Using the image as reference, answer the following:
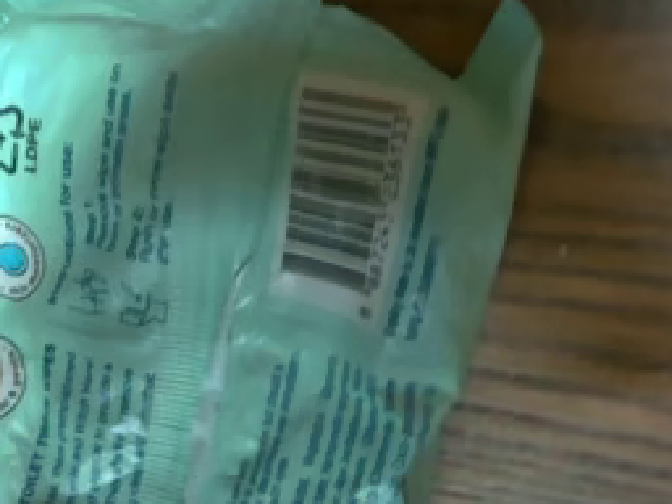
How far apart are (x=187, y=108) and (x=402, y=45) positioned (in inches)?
1.15

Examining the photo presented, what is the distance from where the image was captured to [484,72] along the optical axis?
11.0 cm

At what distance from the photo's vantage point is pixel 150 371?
0.377 ft

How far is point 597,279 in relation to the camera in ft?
0.39

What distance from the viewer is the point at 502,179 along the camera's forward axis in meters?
0.10

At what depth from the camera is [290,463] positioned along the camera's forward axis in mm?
112

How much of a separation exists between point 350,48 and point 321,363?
0.04 m

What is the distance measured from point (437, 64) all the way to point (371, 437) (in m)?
0.05

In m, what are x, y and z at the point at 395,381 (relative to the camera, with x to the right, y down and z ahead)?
(0.007, 0.016, 0.106)

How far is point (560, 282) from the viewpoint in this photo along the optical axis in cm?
12.1

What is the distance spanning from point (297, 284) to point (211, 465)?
29 millimetres

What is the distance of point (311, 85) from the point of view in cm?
10.4

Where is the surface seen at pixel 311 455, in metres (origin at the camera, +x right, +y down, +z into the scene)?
(-0.003, 0.027, 0.111)

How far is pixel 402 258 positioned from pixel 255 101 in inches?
1.04

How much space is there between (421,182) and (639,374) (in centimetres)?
4.5

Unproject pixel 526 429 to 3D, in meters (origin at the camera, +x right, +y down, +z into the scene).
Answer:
(0.028, 0.026, 0.127)

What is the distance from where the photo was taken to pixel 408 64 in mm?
108

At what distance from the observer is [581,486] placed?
0.13 metres
